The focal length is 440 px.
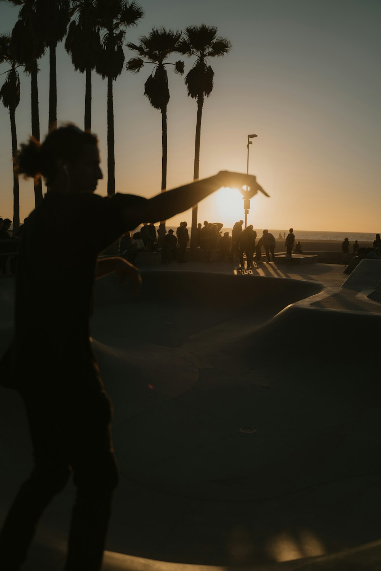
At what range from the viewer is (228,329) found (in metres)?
10.9

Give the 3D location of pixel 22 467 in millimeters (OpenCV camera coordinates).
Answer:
(-1578, 1707, 4113)

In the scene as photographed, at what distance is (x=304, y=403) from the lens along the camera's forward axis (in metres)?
5.94

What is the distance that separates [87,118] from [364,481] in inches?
879

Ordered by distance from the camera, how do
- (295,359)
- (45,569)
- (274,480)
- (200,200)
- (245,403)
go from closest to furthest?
(200,200)
(45,569)
(274,480)
(245,403)
(295,359)

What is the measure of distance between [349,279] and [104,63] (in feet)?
62.2

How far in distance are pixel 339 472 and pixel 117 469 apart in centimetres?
330

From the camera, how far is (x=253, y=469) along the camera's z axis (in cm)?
431

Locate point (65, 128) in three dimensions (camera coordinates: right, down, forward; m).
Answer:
(-0.50, -0.62, 1.74)

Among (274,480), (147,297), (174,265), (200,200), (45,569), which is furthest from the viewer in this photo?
(174,265)

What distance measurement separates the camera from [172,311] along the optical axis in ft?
43.2

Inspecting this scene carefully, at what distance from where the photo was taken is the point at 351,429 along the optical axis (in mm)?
5238

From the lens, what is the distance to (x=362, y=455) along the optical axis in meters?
4.62

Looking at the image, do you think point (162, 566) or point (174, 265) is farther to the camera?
point (174, 265)

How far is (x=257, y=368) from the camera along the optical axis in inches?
293

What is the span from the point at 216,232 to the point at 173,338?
14.9m

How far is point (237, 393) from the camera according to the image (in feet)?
20.8

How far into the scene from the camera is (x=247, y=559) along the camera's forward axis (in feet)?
9.77

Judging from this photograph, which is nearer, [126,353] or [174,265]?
[126,353]

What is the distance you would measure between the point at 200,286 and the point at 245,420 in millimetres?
9659

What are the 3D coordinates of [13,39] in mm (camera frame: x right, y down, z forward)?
(-8888, -12370, 22016)

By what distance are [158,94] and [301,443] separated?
2784 cm

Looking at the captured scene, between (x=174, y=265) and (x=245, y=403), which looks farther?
(x=174, y=265)
